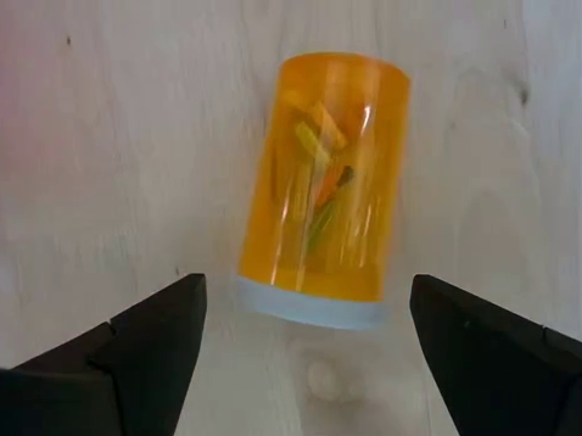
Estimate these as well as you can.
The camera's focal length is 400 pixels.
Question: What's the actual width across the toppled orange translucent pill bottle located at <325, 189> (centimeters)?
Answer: It measures about 4.2 centimeters.

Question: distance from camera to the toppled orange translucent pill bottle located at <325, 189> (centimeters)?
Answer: I'd say 10.9 centimeters.

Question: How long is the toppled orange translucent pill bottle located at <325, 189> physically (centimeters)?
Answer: 7.5 centimeters, roughly.

